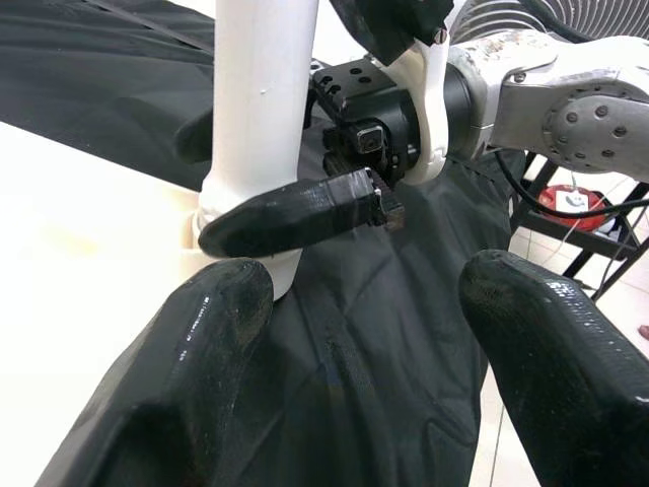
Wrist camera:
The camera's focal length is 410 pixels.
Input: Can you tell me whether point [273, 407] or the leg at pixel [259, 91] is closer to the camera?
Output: The leg at pixel [259, 91], it seems.
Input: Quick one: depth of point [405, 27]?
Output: Roughly 150 mm from the viewpoint.
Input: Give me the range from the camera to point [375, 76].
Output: Its depth is about 178 mm.
